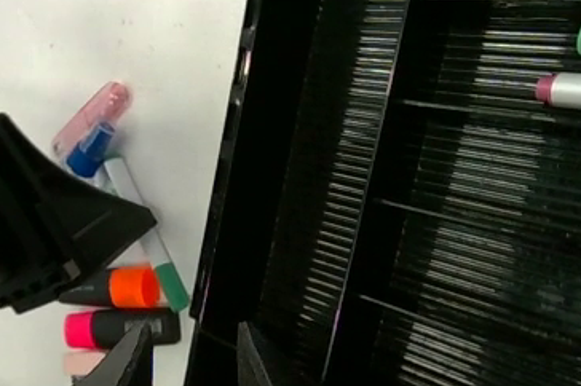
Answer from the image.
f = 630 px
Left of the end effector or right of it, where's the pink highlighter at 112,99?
left
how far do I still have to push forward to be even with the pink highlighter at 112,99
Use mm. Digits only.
268
